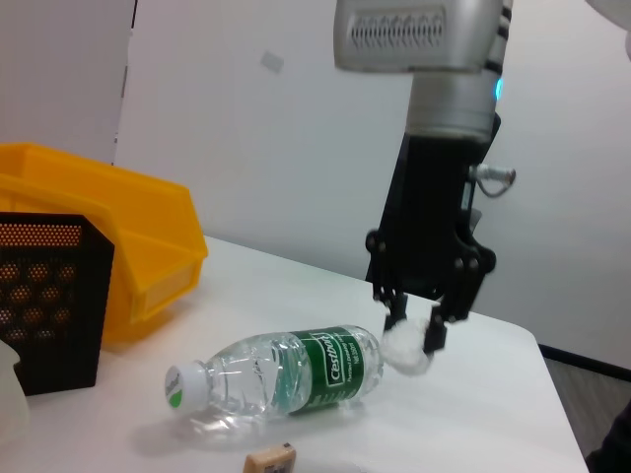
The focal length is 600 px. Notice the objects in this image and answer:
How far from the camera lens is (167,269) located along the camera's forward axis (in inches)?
20.69

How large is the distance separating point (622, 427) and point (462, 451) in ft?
3.815

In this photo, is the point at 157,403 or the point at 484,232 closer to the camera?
the point at 157,403

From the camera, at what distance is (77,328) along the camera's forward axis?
41.3cm

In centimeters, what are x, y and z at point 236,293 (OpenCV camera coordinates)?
(-8.2, 6.2, 67.8)

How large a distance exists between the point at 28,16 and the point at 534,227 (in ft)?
7.595

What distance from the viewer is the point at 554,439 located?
0.519 meters

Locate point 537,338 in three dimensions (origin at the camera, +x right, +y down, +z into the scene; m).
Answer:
(1.020, 0.445, 2.692)

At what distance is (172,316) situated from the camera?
583mm

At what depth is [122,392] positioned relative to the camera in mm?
441

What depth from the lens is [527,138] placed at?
247.6 centimetres

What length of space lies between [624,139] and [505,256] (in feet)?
2.156

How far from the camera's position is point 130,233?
0.604 metres

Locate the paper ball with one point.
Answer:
(409, 347)

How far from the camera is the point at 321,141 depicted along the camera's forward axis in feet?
2.769

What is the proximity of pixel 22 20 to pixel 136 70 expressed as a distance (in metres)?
0.220

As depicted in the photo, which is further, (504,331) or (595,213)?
(595,213)

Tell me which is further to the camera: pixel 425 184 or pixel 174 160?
pixel 174 160
